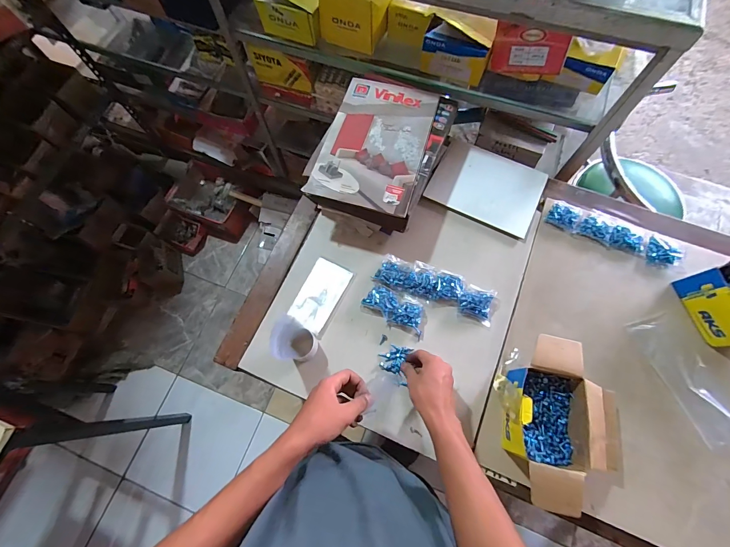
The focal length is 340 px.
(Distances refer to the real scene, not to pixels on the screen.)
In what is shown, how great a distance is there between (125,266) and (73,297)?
238 mm

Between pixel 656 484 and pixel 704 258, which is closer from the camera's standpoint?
pixel 656 484

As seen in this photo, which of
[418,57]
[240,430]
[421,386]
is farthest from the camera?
[240,430]

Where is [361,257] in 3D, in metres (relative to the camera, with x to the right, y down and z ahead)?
(-0.008, -0.035, 0.741)

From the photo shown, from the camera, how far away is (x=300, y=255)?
75.7 centimetres

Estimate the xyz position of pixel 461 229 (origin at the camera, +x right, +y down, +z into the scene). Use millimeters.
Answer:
(222, -101, 774)

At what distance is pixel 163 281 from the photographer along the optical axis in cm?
147.2

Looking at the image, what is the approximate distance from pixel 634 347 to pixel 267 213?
53.73 inches

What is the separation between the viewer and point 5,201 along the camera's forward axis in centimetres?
110.9

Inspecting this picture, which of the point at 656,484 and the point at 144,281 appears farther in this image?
the point at 144,281

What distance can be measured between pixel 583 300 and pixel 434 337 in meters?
0.318

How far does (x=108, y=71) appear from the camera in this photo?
1.316m

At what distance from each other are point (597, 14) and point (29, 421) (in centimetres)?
179.2

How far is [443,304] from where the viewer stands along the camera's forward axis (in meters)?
0.702

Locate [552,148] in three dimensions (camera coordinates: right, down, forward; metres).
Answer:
(0.576, -0.385, 1.031)

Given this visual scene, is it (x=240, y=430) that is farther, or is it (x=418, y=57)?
(x=240, y=430)

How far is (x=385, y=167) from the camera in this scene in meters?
0.700

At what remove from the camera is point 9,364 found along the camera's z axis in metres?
1.269

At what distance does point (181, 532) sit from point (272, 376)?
1.140 feet

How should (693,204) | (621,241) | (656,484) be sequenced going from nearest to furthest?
(656,484), (621,241), (693,204)

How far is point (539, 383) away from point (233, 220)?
1.371m

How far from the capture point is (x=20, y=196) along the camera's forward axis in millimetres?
1133

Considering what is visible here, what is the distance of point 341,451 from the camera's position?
50.4 cm
